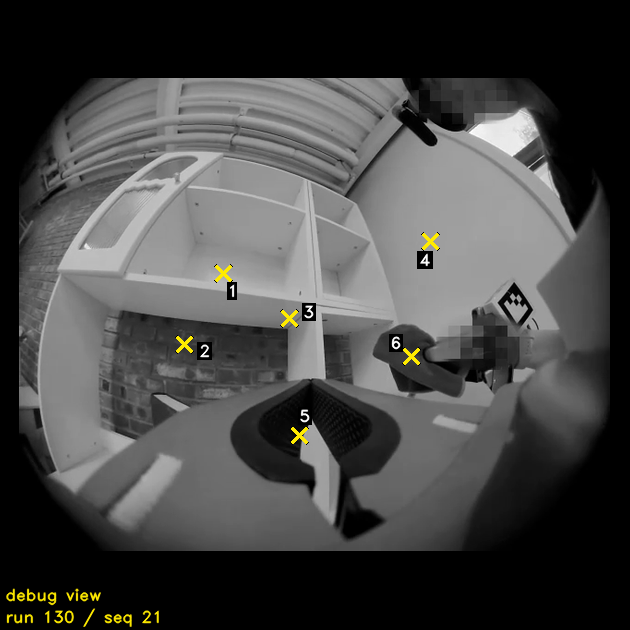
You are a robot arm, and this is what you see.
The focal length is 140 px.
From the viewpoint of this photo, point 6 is 18.4 cm away.
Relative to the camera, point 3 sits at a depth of 38.6 cm.
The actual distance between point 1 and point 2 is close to 29.5 cm.
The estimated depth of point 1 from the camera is 46.2 cm.
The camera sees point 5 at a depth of 8.5 cm.
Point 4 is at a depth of 58.1 cm.
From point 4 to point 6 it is 78.3 cm.
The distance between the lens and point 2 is 38.1 cm.
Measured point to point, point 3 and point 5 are 31.6 cm apart.
